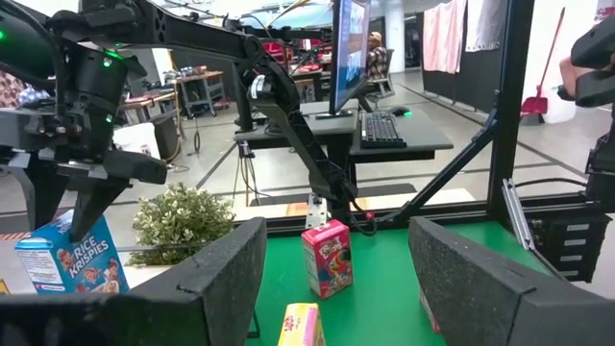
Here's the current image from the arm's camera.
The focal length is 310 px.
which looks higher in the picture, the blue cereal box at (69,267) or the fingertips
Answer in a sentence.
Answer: The fingertips are higher in the picture.
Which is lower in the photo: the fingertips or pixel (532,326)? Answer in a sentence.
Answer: In the photo, pixel (532,326) appears lower than the fingertips.
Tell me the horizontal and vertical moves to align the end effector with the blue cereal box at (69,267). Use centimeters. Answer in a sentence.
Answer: To point right at the blue cereal box at (69,267), I need to shift 26.1 centimeters left and 14.4 centimeters down.
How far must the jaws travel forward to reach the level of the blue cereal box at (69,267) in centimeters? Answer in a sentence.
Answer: Ignoring sideways offset, the blue cereal box at (69,267) is ahead of the fingertips along the gripper's axis by 17.1 centimeters.
